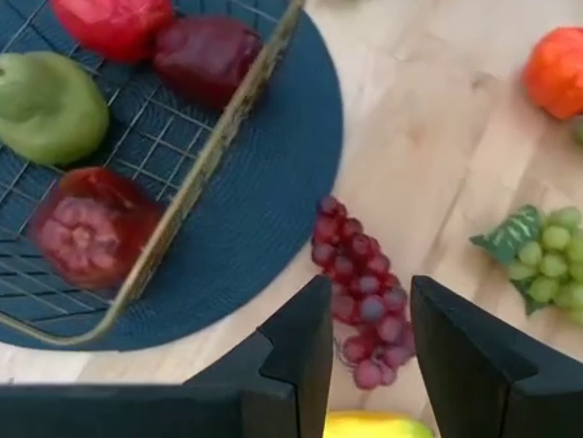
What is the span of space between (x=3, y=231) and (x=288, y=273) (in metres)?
0.215

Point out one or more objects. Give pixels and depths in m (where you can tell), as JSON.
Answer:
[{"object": "basket", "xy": [191, 197]}, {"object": "grapes", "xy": [362, 297], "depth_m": 0.284}]

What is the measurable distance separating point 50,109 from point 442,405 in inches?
11.90

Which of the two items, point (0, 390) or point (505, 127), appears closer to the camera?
point (0, 390)

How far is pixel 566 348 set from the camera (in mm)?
322

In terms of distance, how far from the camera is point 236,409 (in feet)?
0.117

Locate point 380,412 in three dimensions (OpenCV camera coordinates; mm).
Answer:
(62, 135, 290)

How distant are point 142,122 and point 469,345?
34.4cm

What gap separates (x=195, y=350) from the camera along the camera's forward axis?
319mm

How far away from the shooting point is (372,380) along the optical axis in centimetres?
27.1

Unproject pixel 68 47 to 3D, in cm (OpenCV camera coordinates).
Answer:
(-18.6, -14.4, 37.5)

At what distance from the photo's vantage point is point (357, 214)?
0.346 metres

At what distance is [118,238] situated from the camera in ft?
0.829

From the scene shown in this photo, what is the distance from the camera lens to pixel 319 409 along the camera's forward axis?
7.8 centimetres

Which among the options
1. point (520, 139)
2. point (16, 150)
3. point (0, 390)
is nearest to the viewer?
point (0, 390)

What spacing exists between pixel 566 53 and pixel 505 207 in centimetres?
13.6

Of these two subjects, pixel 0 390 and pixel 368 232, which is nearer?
pixel 0 390

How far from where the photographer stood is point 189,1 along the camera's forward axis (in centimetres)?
39.0
